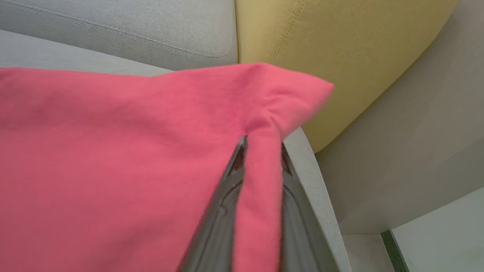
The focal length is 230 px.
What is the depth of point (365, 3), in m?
0.350
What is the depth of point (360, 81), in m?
0.458
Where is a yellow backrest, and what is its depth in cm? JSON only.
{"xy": [346, 0], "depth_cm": 34.9}
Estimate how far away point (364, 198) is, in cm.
52.1
